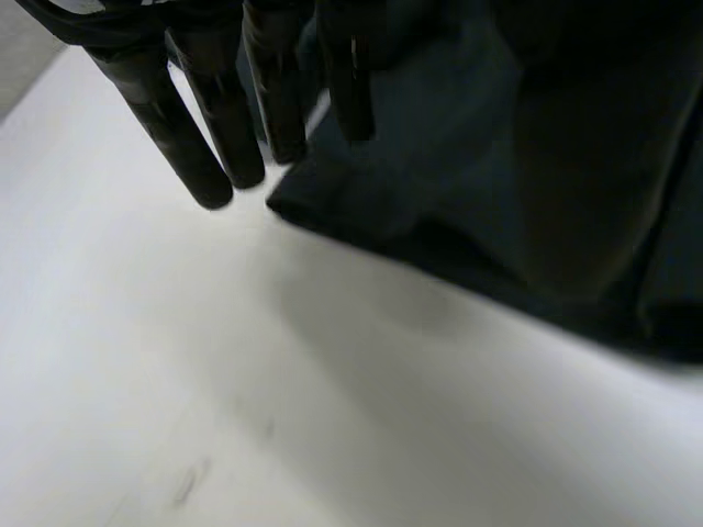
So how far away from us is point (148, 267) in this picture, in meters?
0.306 meters.
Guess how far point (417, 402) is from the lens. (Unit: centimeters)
19.9 centimeters.
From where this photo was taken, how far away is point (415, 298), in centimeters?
22.2 centimeters.
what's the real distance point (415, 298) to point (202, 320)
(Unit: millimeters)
133 millimeters.
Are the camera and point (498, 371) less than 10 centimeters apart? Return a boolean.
False
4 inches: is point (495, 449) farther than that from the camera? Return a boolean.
True
